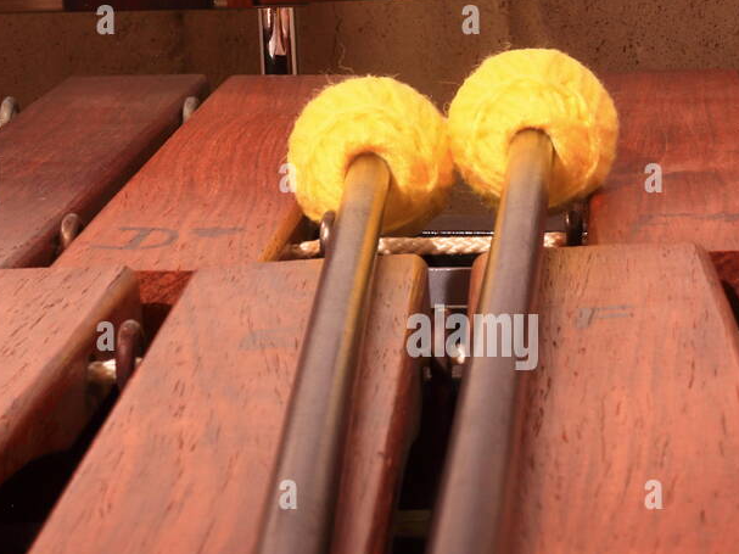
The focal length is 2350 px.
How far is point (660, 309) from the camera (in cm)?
46.3
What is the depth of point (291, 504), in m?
0.382
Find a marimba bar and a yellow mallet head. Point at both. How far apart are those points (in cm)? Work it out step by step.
Marimba bar: pixel (206, 191), depth ~ 56.0 cm
Yellow mallet head: pixel (535, 108), depth ~ 51.5 cm
Difference across the image ~ 7.8 cm
Depth difference = 56.0 - 51.5 = 4.5 cm
Total distance = sqrt(difference across the image**2 + depth difference**2) = sqrt(7.8**2 + 4.5**2) = 9.0 cm
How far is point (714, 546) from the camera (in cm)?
38.6
